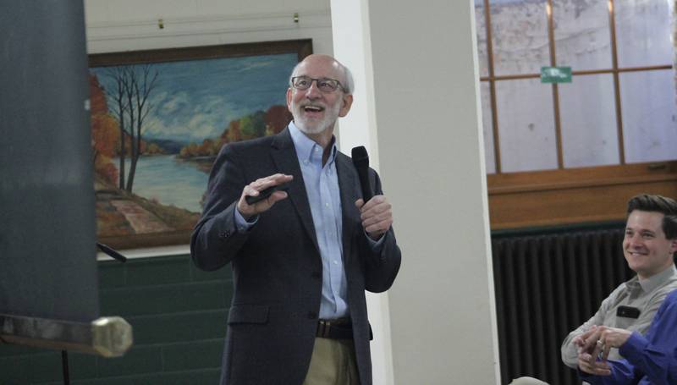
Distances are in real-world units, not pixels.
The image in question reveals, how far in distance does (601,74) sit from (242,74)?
105 inches

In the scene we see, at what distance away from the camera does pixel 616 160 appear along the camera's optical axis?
11.9 m

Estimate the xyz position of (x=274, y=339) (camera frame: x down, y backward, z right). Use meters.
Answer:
(0.36, -4.61, -0.15)

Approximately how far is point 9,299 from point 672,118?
34.6 feet

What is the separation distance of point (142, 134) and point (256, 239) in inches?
333

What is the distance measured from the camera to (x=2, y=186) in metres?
1.60

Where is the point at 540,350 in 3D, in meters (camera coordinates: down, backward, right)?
(0.92, -11.17, 1.18)

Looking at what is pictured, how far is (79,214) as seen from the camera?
1429mm

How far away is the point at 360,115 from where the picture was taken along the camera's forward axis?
8.24 meters

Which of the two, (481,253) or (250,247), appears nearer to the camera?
(250,247)

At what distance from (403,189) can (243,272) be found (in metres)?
3.26

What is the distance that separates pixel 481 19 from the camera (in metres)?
11.7

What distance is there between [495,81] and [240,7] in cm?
242

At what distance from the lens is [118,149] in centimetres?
1308

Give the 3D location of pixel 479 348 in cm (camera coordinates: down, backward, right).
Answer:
(65, -803, 59)

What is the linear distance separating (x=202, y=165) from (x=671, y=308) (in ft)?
23.3

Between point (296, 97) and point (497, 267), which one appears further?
point (497, 267)

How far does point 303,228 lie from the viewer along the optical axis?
15.7 ft

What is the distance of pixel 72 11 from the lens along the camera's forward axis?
143 centimetres

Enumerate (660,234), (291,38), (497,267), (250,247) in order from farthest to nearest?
(291,38) → (497,267) → (660,234) → (250,247)

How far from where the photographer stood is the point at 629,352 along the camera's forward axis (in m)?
6.27

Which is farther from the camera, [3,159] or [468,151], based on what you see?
[468,151]

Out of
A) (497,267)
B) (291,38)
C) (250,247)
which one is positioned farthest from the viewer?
(291,38)
